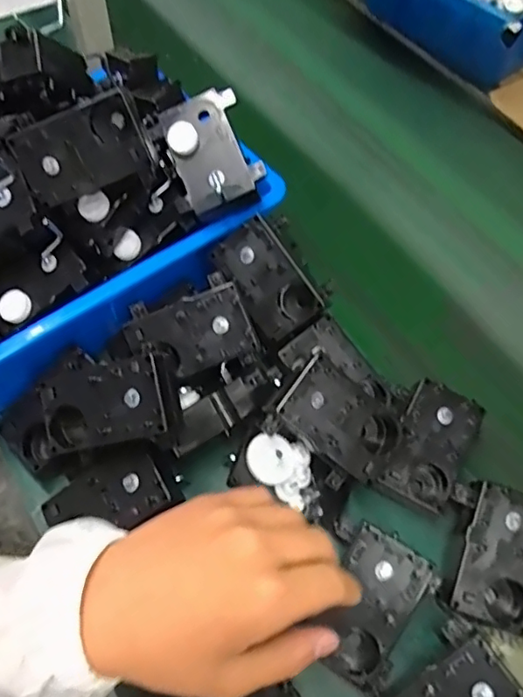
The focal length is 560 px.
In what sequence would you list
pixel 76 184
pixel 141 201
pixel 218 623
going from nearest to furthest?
pixel 218 623 < pixel 76 184 < pixel 141 201

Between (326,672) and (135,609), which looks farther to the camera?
(326,672)

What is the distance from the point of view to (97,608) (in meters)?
0.252

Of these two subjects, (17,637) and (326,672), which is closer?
(17,637)

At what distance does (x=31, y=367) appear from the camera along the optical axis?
47.8 cm

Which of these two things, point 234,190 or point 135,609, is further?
point 234,190

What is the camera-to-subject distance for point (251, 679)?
0.263 meters

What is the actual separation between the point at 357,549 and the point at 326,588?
0.143 metres

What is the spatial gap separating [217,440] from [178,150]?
0.846 ft

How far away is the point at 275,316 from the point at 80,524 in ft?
0.807

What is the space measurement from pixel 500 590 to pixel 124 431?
1.060ft

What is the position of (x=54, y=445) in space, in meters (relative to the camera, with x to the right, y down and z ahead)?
(-0.161, 0.076, 0.431)

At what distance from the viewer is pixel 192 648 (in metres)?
0.248

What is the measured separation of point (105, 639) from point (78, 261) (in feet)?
1.053

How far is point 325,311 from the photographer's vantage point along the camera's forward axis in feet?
1.614

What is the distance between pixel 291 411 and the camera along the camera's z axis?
421 mm

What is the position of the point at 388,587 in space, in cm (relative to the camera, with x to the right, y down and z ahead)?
(9.2, 17.2, 39.9)

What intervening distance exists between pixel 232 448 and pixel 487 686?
0.247 m

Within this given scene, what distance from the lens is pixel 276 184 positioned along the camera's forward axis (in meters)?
0.548

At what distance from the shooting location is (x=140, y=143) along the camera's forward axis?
448 mm

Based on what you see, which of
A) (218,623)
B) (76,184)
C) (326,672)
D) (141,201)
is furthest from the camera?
(141,201)

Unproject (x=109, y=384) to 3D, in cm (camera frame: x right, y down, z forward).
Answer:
(-11.3, 2.7, 41.4)

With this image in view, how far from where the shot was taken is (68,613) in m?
0.256
